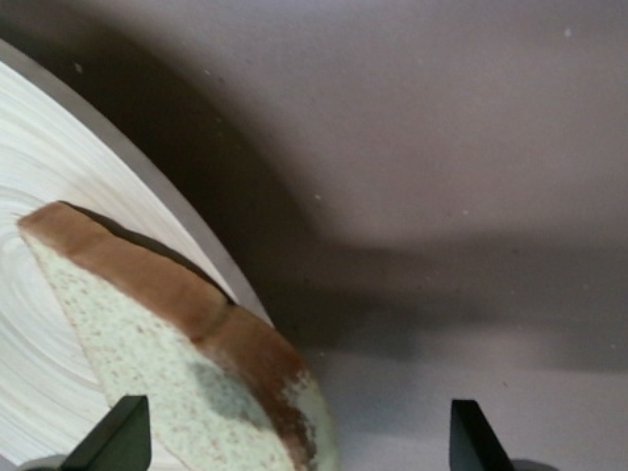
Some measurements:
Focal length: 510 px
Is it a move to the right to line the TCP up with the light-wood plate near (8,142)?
No.
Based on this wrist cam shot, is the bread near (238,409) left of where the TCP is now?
Yes.
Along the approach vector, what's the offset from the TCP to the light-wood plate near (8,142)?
37 millimeters.
